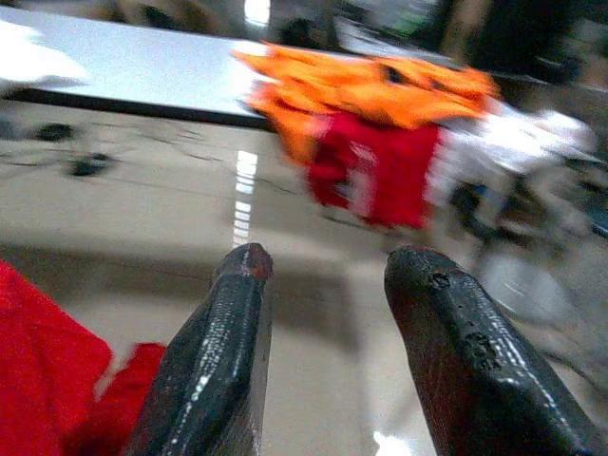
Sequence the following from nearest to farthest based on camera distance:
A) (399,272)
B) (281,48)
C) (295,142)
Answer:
1. (399,272)
2. (295,142)
3. (281,48)

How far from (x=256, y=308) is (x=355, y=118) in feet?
1.931

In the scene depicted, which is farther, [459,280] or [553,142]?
[553,142]

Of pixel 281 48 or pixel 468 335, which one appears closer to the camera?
pixel 468 335

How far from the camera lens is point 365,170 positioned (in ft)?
2.028

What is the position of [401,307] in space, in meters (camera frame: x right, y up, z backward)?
(0.022, -0.019, -0.087)

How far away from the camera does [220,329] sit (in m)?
0.062

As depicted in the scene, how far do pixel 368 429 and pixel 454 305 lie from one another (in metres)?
1.013

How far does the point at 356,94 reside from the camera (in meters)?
0.608

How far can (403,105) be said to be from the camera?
24.64 inches

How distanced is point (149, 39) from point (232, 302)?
3.259 feet

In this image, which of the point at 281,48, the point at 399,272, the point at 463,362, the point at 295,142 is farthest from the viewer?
the point at 281,48

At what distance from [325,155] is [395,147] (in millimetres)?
115

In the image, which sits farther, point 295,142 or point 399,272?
point 295,142

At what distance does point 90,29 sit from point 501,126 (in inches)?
36.11

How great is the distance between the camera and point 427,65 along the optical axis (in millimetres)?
767

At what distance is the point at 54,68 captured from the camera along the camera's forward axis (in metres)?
0.611

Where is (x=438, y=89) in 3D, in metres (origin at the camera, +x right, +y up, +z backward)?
(0.238, 0.238, -0.676)

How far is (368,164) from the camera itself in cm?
61.5

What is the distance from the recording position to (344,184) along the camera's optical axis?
64.2 centimetres

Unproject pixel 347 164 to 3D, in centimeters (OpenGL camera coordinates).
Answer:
(7.0, 9.6, -62.1)

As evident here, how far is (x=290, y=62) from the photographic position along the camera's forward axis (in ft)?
2.317

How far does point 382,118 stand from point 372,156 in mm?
65
